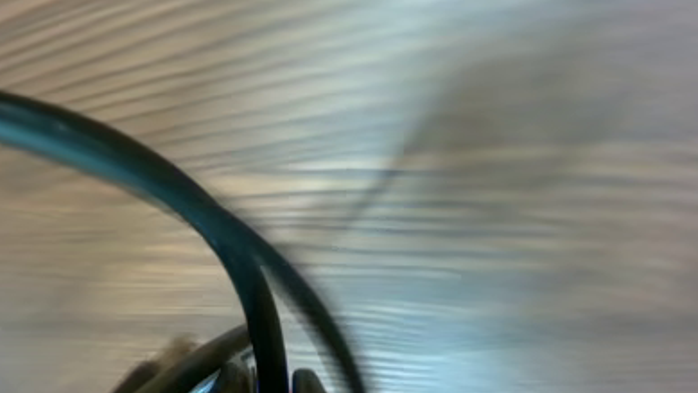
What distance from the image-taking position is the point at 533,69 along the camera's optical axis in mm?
233

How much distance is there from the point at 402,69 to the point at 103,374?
22.5 centimetres

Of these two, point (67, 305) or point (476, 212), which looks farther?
point (67, 305)

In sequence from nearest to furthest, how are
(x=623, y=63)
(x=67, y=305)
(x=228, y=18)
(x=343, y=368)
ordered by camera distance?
(x=623, y=63) → (x=228, y=18) → (x=343, y=368) → (x=67, y=305)

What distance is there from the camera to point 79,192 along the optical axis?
0.281 meters

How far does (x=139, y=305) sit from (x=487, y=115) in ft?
0.632

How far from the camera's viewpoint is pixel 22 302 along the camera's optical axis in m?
0.304

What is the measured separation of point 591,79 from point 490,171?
50mm

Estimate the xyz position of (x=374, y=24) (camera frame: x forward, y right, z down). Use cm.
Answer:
(23.8, 1.0, -7.0)

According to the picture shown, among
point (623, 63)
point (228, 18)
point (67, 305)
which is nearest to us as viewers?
point (623, 63)

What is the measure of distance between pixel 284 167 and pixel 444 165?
0.069m

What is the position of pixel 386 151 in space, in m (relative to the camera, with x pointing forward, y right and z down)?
(0.250, 0.015, -0.019)

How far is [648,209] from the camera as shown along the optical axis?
0.238 metres

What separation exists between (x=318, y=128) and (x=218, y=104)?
0.047 meters

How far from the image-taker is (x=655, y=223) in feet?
0.784

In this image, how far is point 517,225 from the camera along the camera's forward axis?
0.248 metres

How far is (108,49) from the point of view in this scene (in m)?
0.261

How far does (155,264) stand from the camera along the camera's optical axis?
28.3 centimetres

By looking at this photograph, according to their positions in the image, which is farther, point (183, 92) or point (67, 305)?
point (67, 305)

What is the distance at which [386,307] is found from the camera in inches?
10.53

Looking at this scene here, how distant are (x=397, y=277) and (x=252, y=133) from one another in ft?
0.298

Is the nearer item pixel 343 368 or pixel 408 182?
pixel 408 182

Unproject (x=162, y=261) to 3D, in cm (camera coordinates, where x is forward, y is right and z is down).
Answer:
(28.2, -9.3, 3.2)
